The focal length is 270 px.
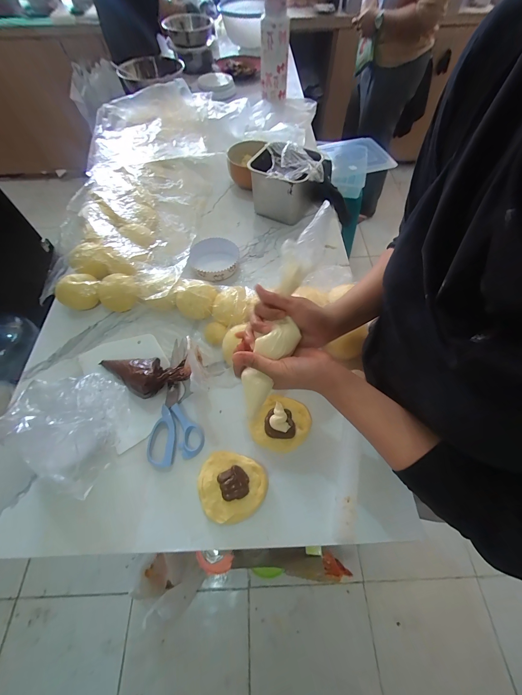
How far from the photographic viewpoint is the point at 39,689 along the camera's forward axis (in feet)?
2.543

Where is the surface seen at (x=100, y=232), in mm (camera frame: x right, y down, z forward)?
(-316, -227, 527)

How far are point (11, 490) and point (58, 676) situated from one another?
0.936m

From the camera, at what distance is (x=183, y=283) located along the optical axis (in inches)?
18.93

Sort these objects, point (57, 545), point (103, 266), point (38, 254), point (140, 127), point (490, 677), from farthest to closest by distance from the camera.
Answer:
point (38, 254), point (490, 677), point (140, 127), point (103, 266), point (57, 545)

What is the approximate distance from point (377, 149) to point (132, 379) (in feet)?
4.899

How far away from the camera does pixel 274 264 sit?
0.560 meters

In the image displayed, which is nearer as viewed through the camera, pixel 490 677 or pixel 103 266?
pixel 103 266

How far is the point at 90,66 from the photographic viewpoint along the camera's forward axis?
1510mm

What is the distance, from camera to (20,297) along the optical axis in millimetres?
1462

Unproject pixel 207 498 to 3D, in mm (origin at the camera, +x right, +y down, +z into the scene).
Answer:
(-70, 197, 349)

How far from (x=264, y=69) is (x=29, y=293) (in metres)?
1.541

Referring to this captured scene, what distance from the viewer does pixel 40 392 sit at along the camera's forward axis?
329mm

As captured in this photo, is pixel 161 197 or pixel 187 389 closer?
pixel 187 389

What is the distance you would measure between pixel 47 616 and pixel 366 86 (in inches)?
94.94

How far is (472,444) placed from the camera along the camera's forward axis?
0.273m

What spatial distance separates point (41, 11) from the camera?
52.65 inches

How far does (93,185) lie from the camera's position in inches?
23.97

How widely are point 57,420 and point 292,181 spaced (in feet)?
1.768

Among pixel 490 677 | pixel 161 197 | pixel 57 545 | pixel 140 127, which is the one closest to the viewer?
pixel 57 545

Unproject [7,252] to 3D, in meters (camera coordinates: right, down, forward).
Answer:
(-1.236, -0.466, 1.309)

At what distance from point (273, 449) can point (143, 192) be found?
0.592 m

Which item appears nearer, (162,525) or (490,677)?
(162,525)
